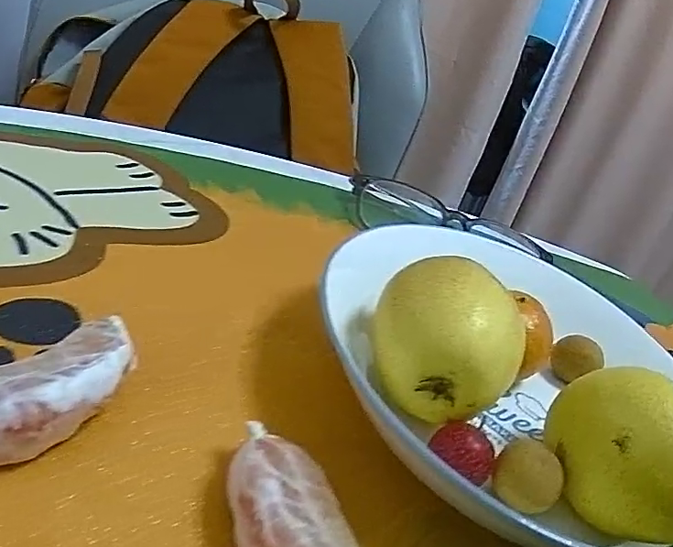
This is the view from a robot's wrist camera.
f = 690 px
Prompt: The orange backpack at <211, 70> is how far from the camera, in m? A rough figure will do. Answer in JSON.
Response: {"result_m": 0.68}

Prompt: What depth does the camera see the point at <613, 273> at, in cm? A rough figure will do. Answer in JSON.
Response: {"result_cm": 52}

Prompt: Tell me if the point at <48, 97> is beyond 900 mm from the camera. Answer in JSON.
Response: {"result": false}

